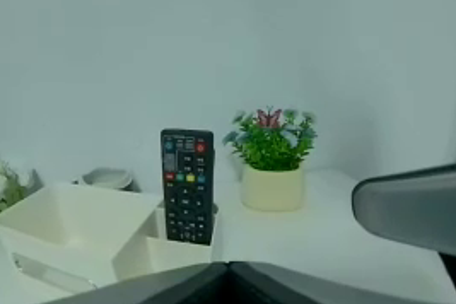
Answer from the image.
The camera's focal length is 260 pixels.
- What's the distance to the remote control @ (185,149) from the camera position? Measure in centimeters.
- ~23.3 centimeters
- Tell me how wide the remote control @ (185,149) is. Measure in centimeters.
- ~4.7 centimeters
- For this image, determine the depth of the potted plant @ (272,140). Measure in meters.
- ~0.449 meters
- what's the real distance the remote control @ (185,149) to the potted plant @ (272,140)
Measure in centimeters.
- ~24.5 centimeters
